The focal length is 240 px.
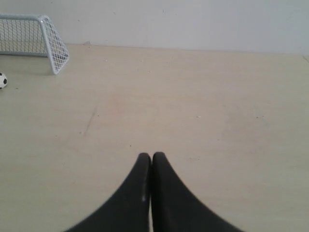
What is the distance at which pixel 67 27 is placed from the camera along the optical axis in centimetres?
66.2

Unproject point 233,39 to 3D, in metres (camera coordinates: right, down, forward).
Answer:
(0.216, -0.180, 0.650)

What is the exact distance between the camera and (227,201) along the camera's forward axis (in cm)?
29.8

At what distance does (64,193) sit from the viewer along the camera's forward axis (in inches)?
11.90

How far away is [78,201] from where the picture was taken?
0.961ft

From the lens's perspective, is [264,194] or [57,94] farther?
[57,94]

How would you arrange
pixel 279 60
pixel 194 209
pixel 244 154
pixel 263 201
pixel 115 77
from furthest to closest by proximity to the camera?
pixel 279 60 → pixel 115 77 → pixel 244 154 → pixel 263 201 → pixel 194 209

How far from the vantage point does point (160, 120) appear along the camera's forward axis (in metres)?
0.42

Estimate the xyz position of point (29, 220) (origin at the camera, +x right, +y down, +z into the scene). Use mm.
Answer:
(-141, 130, 272)

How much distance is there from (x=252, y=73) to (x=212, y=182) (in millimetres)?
353

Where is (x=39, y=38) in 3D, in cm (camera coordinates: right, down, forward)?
(-32.0, -19.0, 67.0)

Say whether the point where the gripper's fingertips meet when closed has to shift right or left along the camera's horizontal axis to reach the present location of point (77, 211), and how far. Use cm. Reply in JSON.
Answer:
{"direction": "left", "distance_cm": 9.0}

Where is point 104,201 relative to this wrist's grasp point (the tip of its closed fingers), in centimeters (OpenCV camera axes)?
(-6.0, 8.5, 17.4)

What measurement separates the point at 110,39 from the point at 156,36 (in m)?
0.13

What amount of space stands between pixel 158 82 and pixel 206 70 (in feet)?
0.43

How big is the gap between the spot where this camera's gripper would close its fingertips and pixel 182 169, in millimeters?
227

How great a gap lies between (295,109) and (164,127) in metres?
0.26

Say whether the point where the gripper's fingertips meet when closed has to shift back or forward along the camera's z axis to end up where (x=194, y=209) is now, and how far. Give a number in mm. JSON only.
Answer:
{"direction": "back", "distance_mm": 50}

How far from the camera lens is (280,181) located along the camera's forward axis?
12.81 inches

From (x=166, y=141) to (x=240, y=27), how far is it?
0.41m

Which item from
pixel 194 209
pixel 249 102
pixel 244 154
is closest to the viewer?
pixel 194 209

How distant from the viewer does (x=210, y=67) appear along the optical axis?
0.59 m

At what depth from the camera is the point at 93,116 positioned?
1.404 feet

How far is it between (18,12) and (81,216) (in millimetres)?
603

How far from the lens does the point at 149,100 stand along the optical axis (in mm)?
471

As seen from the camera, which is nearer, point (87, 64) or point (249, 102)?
point (249, 102)

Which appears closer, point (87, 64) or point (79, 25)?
point (87, 64)
